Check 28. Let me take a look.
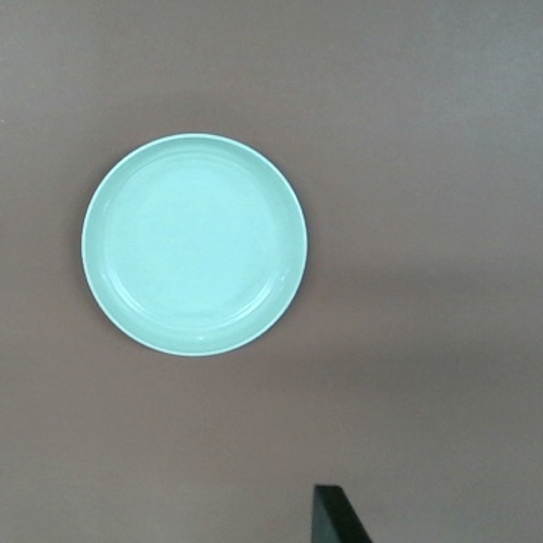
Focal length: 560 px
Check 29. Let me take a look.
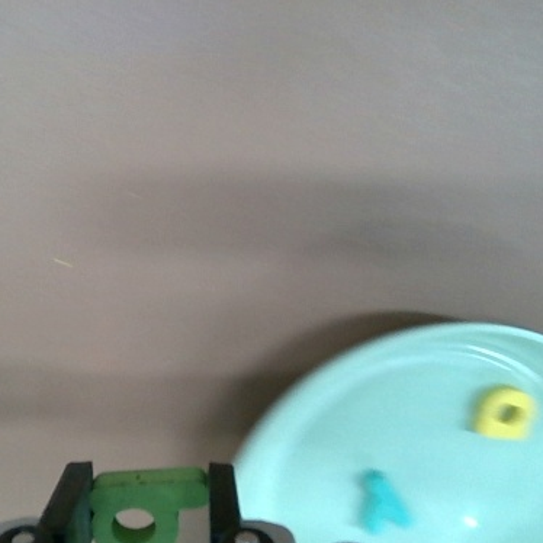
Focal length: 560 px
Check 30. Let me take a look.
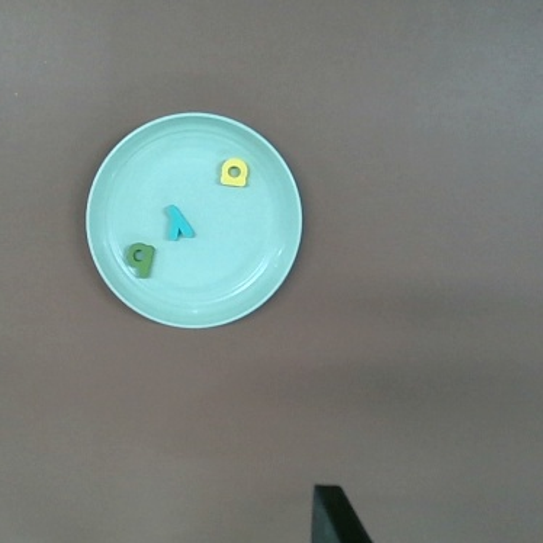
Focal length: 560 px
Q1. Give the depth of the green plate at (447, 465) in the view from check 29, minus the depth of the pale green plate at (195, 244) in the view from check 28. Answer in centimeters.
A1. -24.4 centimetres

